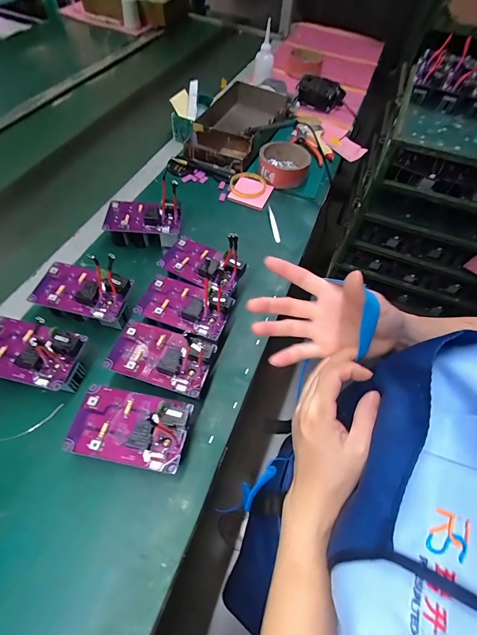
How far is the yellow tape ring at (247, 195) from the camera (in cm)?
74.2
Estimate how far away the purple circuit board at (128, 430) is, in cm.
38.5
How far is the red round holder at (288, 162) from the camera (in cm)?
76.5
